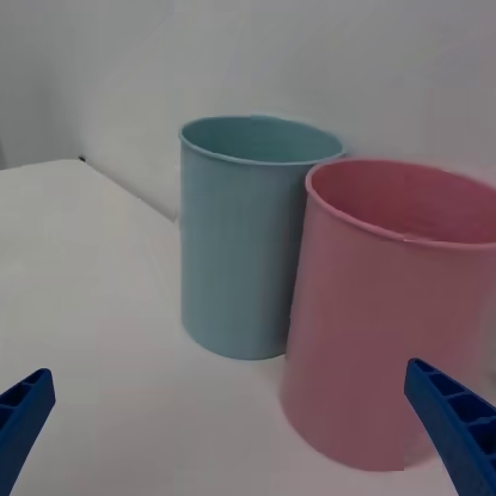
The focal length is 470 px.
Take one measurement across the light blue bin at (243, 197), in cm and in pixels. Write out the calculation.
Actual size: about 26.6 cm
Opposite edges: (201, 344), (269, 116)
Size in the image = sqrt((269 - 201)^2 + (344 - 116)^2) = 238 px
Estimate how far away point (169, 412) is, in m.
0.44
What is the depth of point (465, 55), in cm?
38.4
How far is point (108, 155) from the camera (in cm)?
93.4
